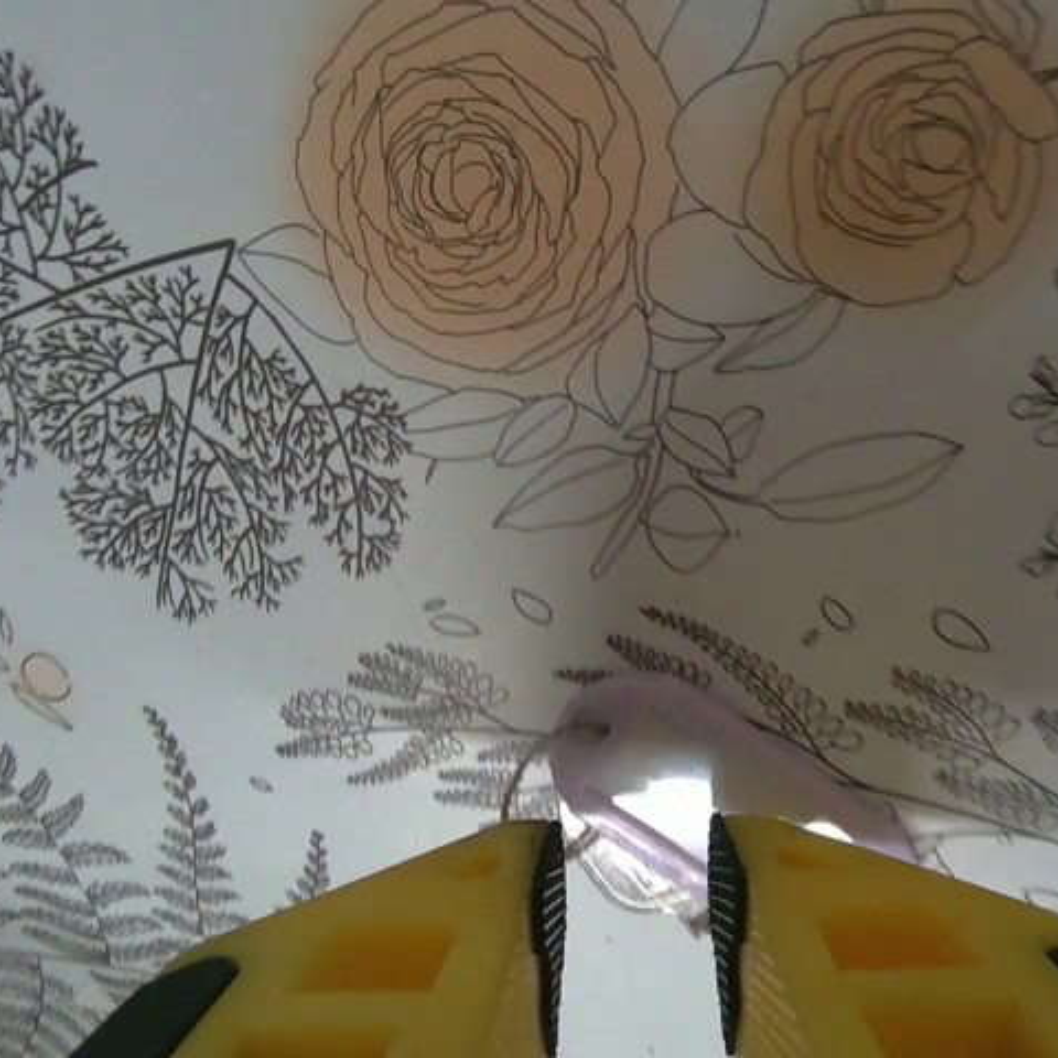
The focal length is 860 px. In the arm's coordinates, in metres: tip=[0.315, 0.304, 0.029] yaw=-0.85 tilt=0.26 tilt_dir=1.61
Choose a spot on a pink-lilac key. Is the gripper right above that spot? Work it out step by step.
Pink-lilac key: pixel (653, 772)
Spot straight below the gripper: (655, 793)
Offset right in the picture ≈ 0.000 m
Offset up in the picture ≈ 0.003 m
Picture right, in the arm's axes = (cos(yaw), sin(yaw)) = (cos(-0.85), sin(-0.85)) = (0.660, -0.751)
Picture up, in the arm's axes = (-sin(yaw), cos(yaw)) = (0.751, 0.660)
Move = offset right × picture right + offset up × picture up = 0.000 × (0.660, -0.751) + 0.003 × (0.751, 0.660) = (0.002, 0.002) m
New position = tip + move = (0.315, 0.304) + (0.002, 0.002) = (0.317, 0.306) m
Distance to move = √(0.002² + 0.002²) = 0.003 m
Lined up (within 0.02 m)? 0.003 < 0.02, so yes
